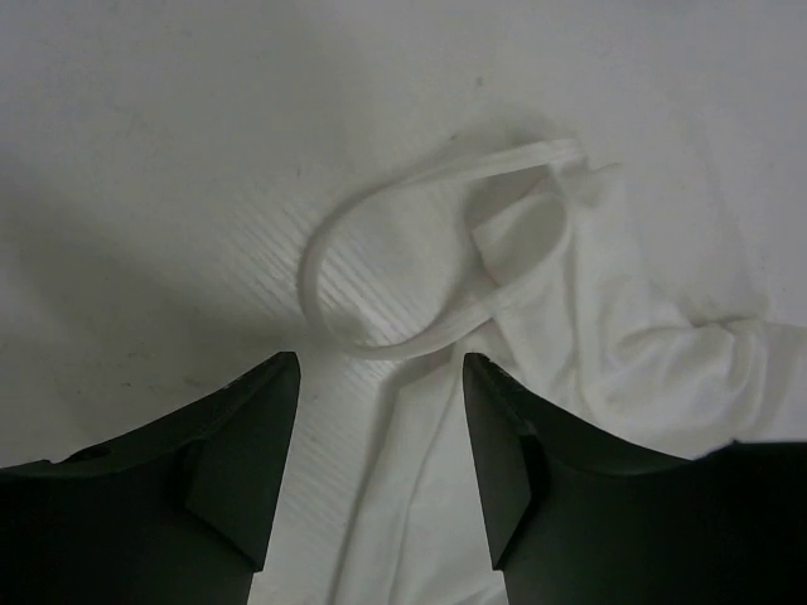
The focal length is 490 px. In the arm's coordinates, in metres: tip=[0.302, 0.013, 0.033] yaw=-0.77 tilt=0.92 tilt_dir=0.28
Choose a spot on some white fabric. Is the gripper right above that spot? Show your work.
White fabric: at (584, 328)
Where the gripper would land: (343, 351)
Gap right in the picture ≈ 0.091 m
Gap up in the picture ≈ 0.004 m
Picture right, in the arm's axes = (cos(yaw), sin(yaw)) = (cos(-0.77), sin(-0.77)) = (0.718, -0.696)
Picture up, in the arm's axes = (-sin(yaw), cos(yaw)) = (0.696, 0.718)
Move = gap right · picture right + gap up · picture up = 0.091 · (0.718, -0.696) + 0.004 · (0.696, 0.718) = (0.068, -0.060) m
New position = tip + move = (0.302, 0.013) + (0.068, -0.060) = (0.370, -0.047) m
Length of the move = √(0.068² + (-0.060)²) = 0.091 m
Lined up (within 0.02 m)? 0.091 ≥ 0.02, so no
